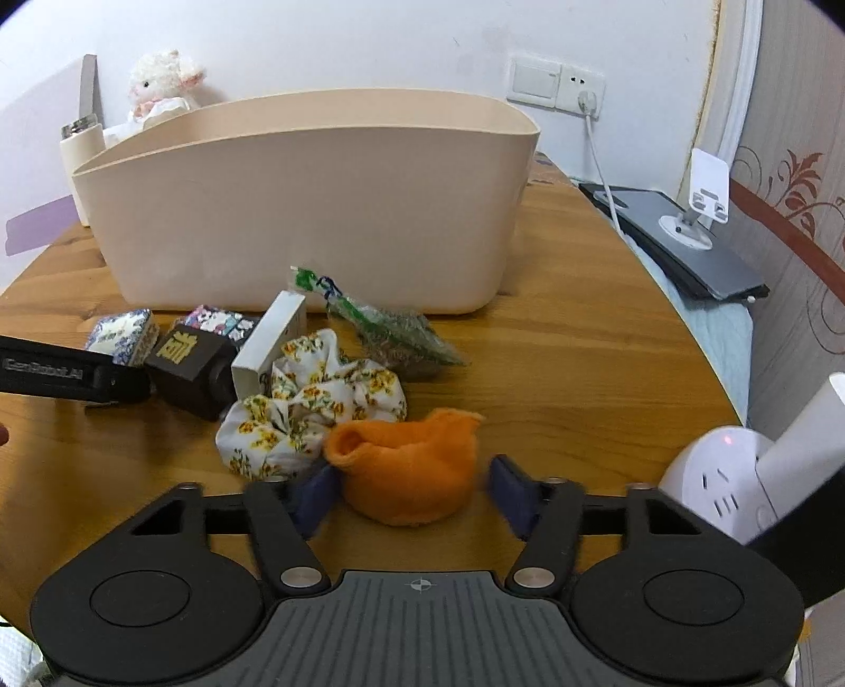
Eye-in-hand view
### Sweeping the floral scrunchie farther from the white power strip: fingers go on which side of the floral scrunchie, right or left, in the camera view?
right

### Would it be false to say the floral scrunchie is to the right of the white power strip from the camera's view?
yes

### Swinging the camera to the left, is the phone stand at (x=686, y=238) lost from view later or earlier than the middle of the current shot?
earlier

